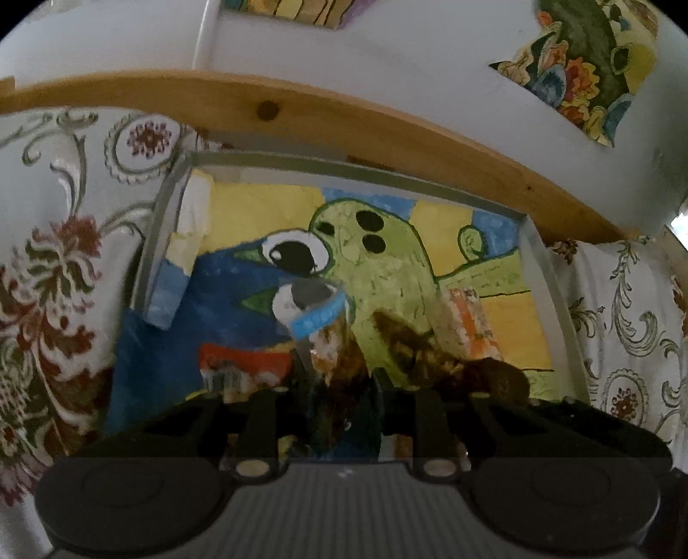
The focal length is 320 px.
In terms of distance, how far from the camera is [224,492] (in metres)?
0.050

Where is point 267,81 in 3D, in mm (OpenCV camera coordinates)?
(-67, -183, 216)

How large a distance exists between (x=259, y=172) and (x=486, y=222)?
0.735ft

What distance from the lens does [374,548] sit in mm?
39

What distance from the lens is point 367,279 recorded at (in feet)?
0.782

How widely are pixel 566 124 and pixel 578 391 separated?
0.325 metres

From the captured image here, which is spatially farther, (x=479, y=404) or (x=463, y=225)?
(x=463, y=225)

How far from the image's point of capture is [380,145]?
26.0 centimetres

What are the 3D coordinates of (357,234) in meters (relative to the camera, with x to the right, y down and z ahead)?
(0.009, -0.051, 0.252)

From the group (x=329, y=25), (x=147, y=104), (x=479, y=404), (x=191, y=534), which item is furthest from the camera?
(x=329, y=25)

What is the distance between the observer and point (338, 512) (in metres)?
0.047

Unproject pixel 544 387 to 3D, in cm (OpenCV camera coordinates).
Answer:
(18.0, 8.1, 24.3)

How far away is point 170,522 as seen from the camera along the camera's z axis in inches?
1.52

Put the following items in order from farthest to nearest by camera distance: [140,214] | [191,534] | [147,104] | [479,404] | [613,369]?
[613,369], [147,104], [140,214], [479,404], [191,534]

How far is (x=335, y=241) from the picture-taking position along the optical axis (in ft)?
0.800

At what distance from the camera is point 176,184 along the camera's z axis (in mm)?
195

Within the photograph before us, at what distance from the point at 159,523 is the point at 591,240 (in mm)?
495

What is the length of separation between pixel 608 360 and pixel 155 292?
1.327 ft

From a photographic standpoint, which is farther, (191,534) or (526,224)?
(526,224)

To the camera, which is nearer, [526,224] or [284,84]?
[284,84]

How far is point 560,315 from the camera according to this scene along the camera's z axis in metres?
0.260

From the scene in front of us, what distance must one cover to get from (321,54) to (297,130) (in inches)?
3.85

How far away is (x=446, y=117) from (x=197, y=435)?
1.189 ft
